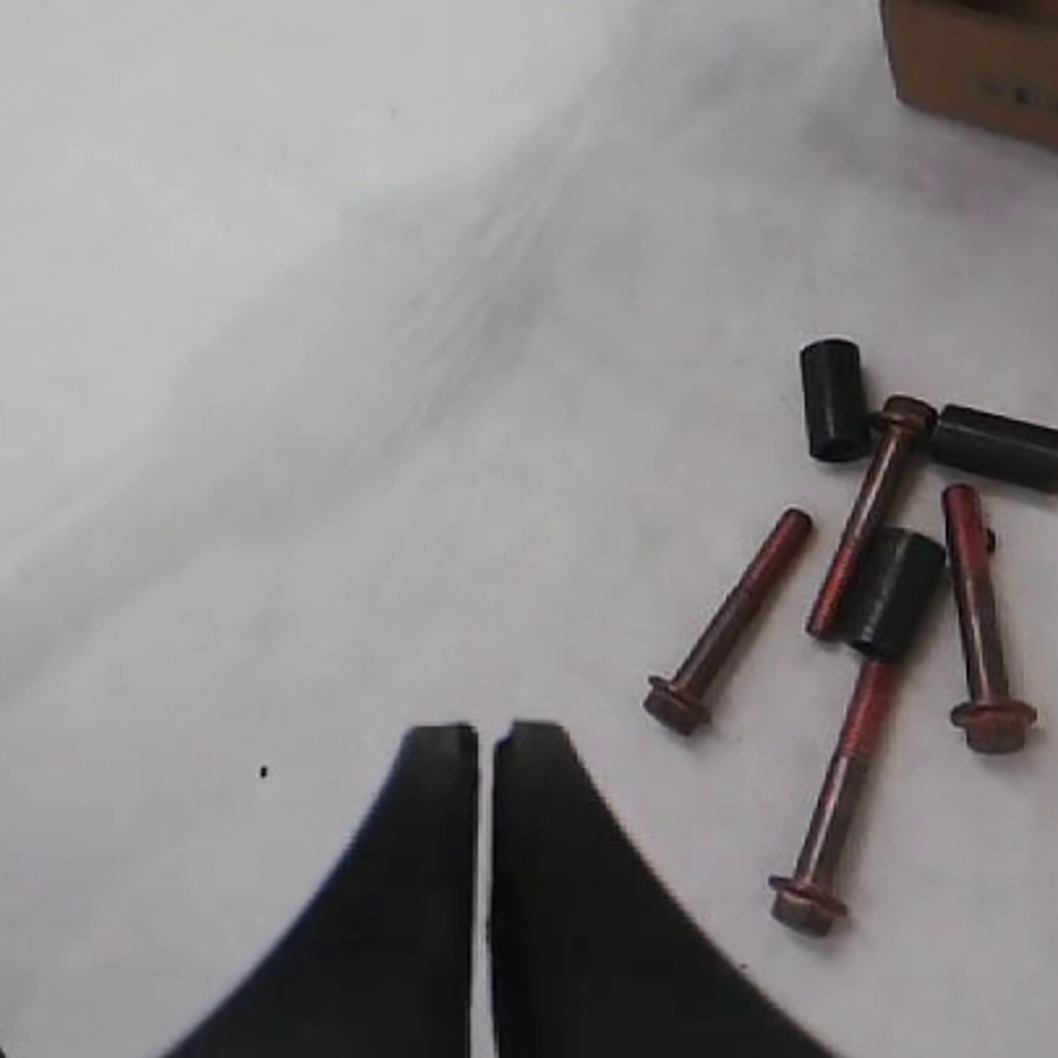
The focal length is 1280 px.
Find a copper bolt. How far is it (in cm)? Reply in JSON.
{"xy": [996, 722], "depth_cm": 32.0}
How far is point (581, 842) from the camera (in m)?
0.094
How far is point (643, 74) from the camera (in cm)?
47.7
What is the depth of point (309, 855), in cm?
39.8
